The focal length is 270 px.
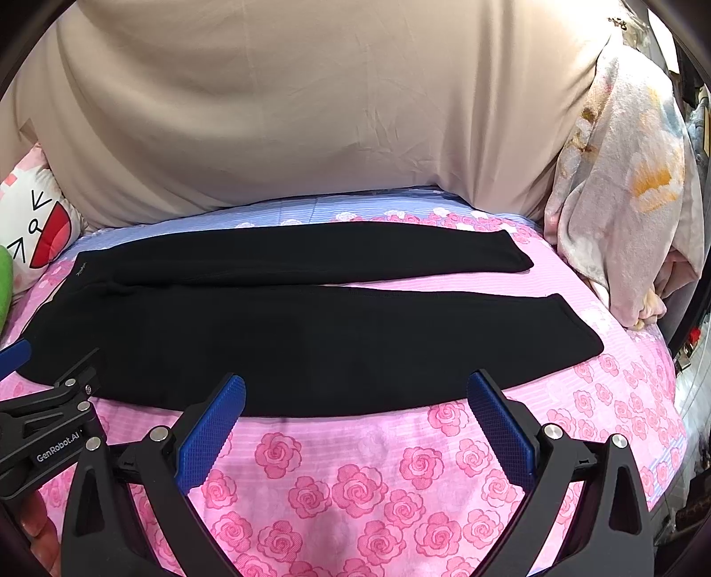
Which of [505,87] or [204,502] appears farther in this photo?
[505,87]

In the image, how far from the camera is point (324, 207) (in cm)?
56.3

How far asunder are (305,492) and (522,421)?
0.209m

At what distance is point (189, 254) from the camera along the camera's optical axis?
0.403 m

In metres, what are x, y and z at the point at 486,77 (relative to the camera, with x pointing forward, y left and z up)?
(0.370, -0.255, 0.438)

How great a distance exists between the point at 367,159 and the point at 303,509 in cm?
58.3

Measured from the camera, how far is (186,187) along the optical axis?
1.559 ft

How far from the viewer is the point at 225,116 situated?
1.282 feet

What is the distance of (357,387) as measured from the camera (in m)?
0.276

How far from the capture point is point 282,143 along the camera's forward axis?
45.3cm

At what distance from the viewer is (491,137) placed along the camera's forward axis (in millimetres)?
460

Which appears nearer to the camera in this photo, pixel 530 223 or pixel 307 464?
pixel 307 464

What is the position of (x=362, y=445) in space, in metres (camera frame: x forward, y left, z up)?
(0.239, -0.005, -0.142)

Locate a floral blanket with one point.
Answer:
[622, 191]

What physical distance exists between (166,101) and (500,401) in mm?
644

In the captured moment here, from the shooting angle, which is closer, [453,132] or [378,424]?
[378,424]

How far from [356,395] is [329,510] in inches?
4.77

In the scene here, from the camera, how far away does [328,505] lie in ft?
0.626
